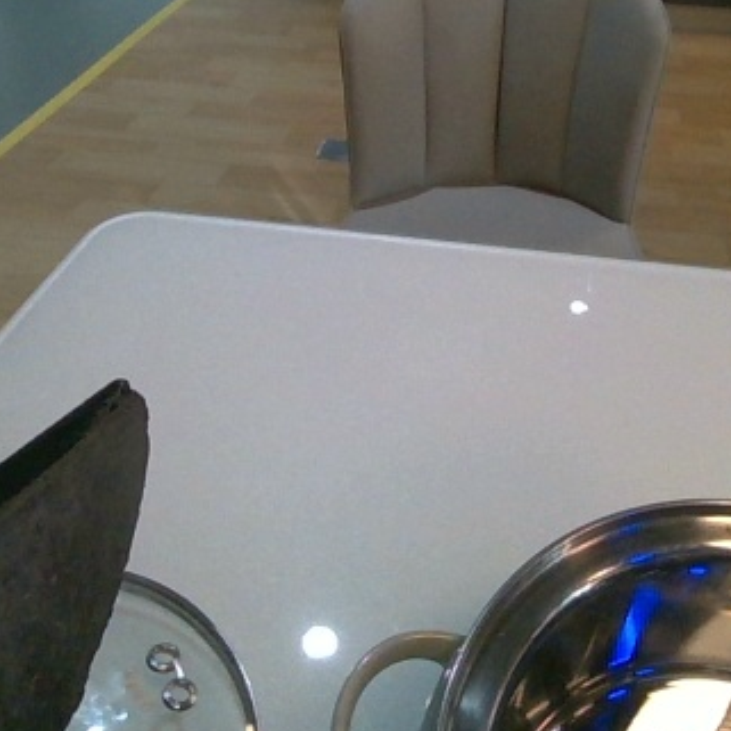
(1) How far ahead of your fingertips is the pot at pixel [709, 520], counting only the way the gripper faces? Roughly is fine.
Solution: 182 millimetres
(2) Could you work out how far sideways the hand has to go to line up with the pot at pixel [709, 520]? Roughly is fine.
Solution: Right: 104 millimetres
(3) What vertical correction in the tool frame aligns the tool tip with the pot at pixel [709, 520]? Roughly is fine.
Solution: Down: 217 millimetres
